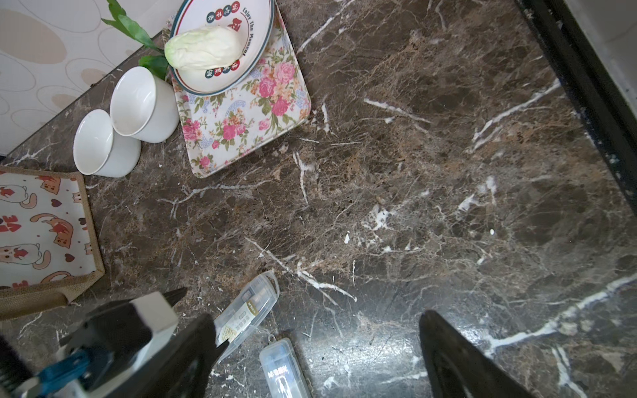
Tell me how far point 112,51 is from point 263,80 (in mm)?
402

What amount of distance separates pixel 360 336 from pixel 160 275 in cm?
33.3

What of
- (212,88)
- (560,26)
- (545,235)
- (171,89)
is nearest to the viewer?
(545,235)

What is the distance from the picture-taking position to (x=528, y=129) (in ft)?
0.744

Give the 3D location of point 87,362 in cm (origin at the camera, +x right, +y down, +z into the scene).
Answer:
(-14.5, 9.7, 14.1)

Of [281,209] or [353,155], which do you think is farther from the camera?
[281,209]

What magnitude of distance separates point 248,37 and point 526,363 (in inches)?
19.76

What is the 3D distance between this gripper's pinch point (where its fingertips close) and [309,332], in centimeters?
21.7

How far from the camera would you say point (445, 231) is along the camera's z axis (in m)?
0.243

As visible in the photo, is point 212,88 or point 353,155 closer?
point 353,155

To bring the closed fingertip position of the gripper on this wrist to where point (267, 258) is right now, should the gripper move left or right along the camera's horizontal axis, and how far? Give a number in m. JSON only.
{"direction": "left", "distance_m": 0.069}

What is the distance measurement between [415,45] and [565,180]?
0.205 meters

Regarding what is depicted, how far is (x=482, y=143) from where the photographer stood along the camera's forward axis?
23.9 centimetres

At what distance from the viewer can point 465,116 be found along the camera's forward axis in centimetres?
24.6

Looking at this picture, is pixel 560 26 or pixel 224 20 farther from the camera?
pixel 224 20

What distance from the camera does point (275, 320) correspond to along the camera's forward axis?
299 mm

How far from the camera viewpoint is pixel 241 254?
0.326 metres

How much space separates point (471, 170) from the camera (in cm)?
24.0

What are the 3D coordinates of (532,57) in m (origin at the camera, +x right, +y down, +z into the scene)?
(0.223, -0.135, 0.231)

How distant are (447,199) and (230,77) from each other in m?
0.342

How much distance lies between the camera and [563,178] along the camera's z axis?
214 millimetres

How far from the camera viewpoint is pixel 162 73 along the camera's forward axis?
380mm

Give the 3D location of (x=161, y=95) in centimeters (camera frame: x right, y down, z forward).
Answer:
(-24.5, -15.0, 35.1)

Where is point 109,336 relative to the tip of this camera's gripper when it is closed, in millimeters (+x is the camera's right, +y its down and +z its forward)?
(-127, 28, 41)

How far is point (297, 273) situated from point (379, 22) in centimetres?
32.3

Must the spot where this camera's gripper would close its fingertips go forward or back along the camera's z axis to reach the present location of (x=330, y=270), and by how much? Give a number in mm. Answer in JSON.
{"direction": "forward", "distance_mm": 185}

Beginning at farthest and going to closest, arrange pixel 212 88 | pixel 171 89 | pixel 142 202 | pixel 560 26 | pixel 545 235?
pixel 142 202 > pixel 171 89 > pixel 212 88 > pixel 560 26 > pixel 545 235
